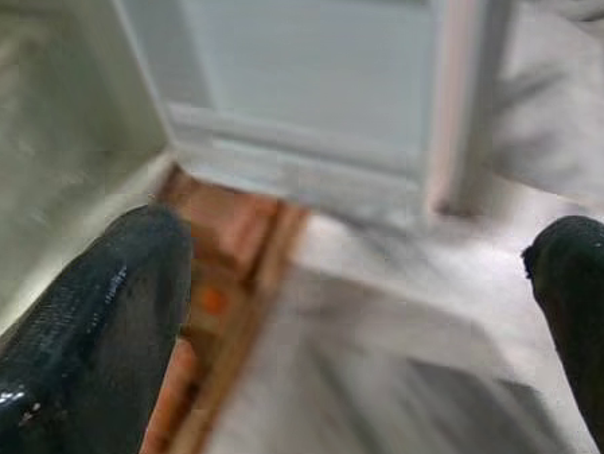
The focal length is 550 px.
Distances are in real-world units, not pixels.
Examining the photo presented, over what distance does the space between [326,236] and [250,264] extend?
185 mm

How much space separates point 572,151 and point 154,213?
1181 mm

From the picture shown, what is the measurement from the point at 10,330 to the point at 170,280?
28 millimetres

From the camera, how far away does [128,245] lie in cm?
8.0

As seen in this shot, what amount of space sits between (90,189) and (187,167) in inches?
5.64

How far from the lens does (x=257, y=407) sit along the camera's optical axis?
856 millimetres

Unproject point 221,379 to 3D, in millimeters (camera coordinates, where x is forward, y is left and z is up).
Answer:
(847, 123, -232)

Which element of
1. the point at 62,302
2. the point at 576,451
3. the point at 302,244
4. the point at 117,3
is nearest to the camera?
the point at 62,302

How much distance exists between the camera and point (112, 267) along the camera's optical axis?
0.074 m

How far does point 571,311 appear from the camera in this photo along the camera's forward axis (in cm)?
8.8

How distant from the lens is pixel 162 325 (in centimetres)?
8.7

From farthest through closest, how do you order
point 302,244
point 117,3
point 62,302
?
point 302,244 > point 117,3 > point 62,302

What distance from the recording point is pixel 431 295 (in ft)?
3.064

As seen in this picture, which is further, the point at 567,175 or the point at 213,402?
the point at 567,175

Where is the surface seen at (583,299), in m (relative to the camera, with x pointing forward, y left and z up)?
(0.084, -0.044, -0.011)

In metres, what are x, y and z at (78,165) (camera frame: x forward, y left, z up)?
(0.772, 0.313, 0.087)

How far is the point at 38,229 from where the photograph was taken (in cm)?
72.1

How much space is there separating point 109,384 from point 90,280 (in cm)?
1.3

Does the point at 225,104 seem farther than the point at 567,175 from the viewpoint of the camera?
No

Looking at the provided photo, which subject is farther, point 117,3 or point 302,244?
point 302,244

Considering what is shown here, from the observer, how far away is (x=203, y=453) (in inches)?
32.08

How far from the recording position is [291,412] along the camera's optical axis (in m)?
0.847

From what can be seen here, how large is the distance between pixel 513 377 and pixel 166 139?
0.649 metres
